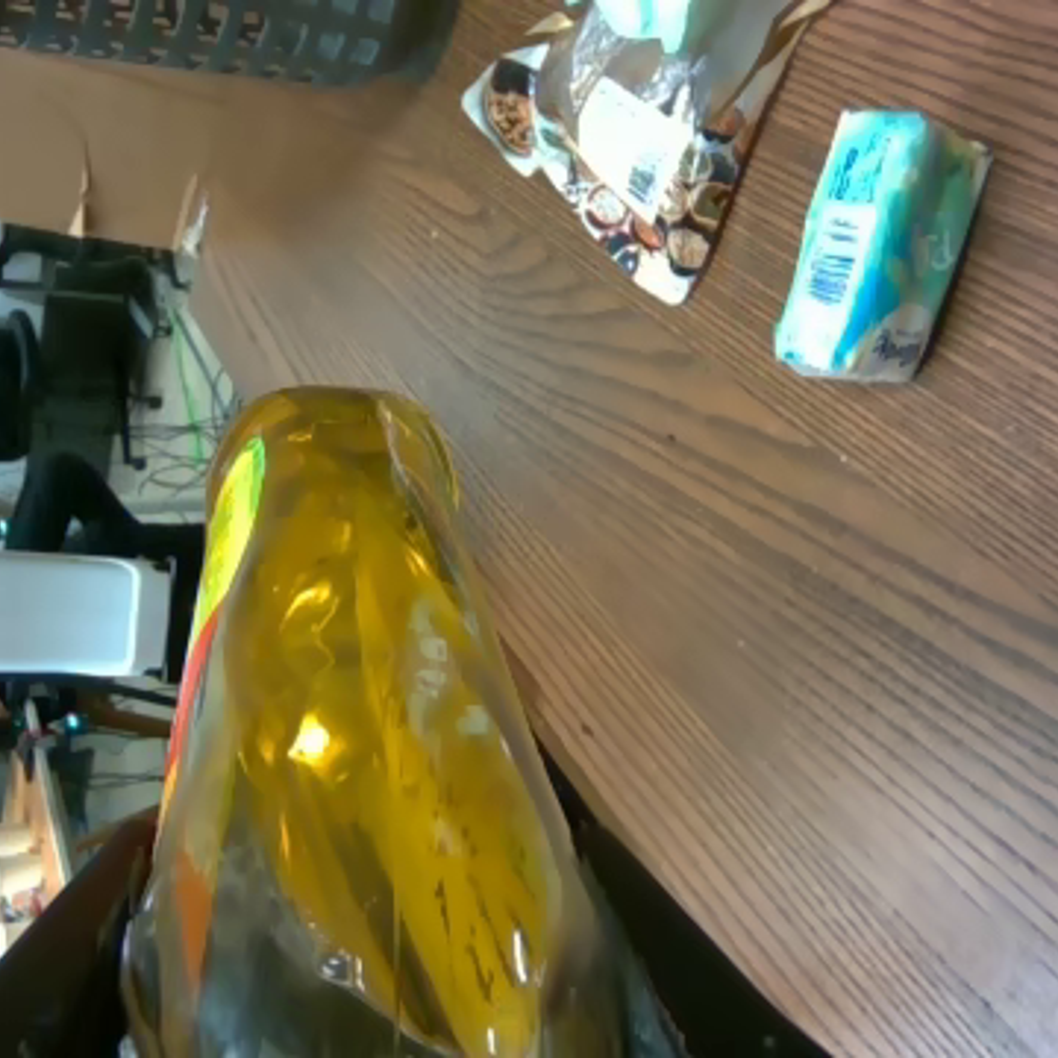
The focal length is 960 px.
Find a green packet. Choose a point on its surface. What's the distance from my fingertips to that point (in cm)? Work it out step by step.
Where the fingertips would meet: at (395, 874), depth ≈ 9.5 cm
Green packet: at (906, 174), depth ≈ 26.5 cm
Forward = object depth - fingertip depth = 26.5 - 9.5 = 17.0 cm
Right of the fingertips ≈ 14.3 cm
Down from the fingertips ≈ -13.3 cm
Distance = sqrt(forward^2 + right^2 + down^2) = sqrt(17.0^2 + 14.3^2 + (-13.3)^2) = 25.9 cm
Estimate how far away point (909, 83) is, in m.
0.313
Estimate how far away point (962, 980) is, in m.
0.293
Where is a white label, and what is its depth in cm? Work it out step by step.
Position in the image: (630, 142)
Edges: (605, 183), (652, 105)
Size in pixels = sqrt((652 - 605)^2 + (183 - 105)^2) = 91 px
Real size ≈ 3.4 cm
Distance = focal length * real size / size in pixels = 960 * 3.4 / 91 = 35.9 cm
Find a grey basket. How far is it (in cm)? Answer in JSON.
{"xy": [310, 57], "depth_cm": 53.0}
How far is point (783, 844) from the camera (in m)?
0.351
